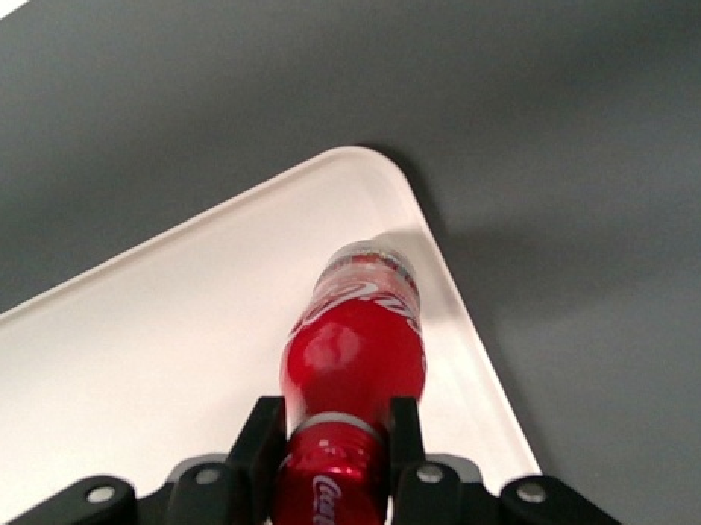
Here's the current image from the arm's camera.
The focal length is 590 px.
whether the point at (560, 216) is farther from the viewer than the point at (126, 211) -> nope
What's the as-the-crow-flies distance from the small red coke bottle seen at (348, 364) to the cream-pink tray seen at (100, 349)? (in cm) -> around 24.5 cm
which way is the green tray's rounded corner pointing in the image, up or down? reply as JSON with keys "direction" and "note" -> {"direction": "up", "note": "the tray is cream/pale pink, not green"}
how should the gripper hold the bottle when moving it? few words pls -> Firm but gentle, without crushing it
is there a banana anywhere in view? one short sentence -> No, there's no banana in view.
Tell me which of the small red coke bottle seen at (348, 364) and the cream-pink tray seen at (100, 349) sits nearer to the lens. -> the small red coke bottle
